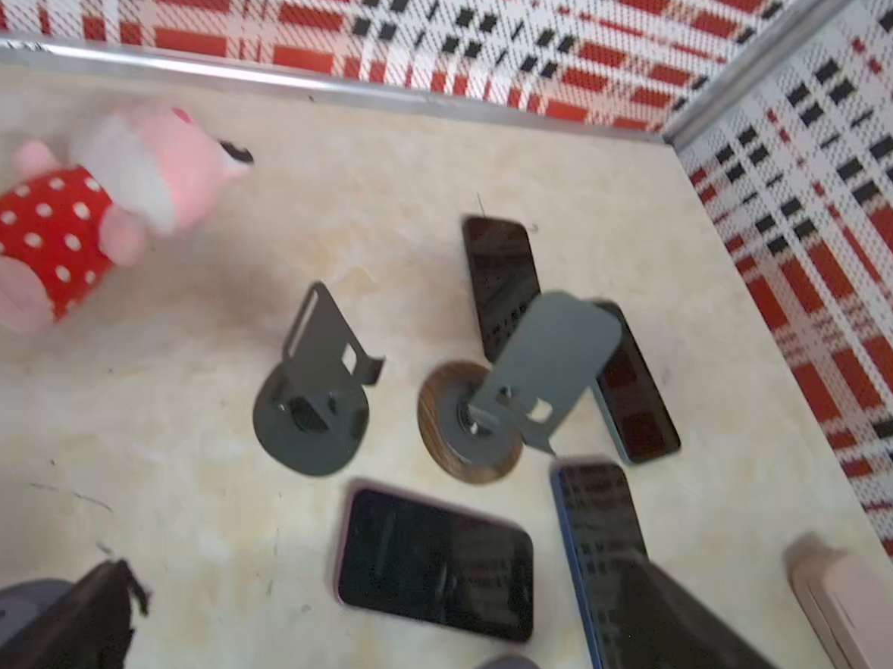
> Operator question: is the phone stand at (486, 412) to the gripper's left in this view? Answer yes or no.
No.
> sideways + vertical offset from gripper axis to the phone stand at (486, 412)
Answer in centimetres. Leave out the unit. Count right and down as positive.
(8.2, 13.5)
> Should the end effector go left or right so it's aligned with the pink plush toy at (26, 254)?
left
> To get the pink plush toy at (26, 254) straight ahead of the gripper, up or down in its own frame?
down
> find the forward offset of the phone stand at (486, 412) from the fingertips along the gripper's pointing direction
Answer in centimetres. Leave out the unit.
22.3
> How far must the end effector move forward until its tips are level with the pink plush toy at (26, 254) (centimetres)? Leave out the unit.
21.4
